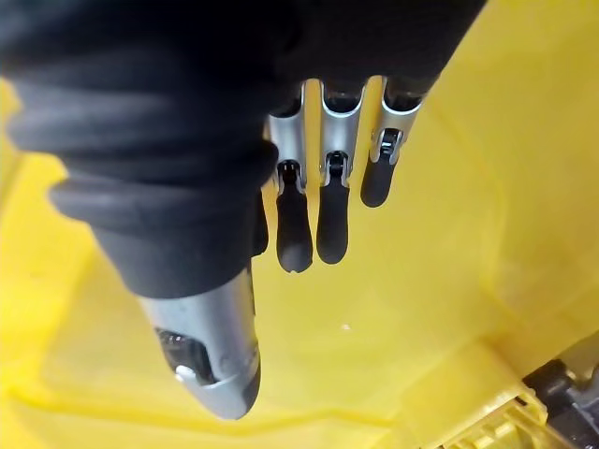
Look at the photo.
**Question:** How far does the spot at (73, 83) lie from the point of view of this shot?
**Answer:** About 3.7 cm.

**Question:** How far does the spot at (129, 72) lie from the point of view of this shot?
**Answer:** About 3.7 cm.

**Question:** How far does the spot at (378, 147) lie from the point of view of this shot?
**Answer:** About 11.9 cm.

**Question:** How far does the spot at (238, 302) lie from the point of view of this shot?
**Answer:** About 6.2 cm.

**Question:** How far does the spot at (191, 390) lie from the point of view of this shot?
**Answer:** About 6.6 cm.

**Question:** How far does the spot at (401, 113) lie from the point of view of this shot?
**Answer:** About 11.2 cm.

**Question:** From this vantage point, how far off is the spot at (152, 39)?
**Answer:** About 3.5 cm.

